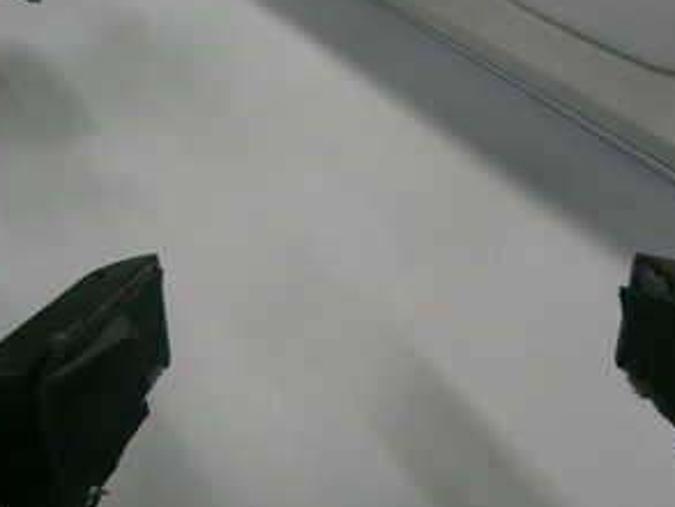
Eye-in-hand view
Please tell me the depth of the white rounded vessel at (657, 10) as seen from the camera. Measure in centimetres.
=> 18.3 cm or so.
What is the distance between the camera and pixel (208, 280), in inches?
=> It's roughly 7.4 in from the lens.
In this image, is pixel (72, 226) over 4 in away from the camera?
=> yes
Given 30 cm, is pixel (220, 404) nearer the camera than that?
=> yes
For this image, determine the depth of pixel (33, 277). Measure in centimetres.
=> Approximately 19.6 cm.
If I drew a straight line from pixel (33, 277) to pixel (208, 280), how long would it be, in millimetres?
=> Straight line: 70 mm.
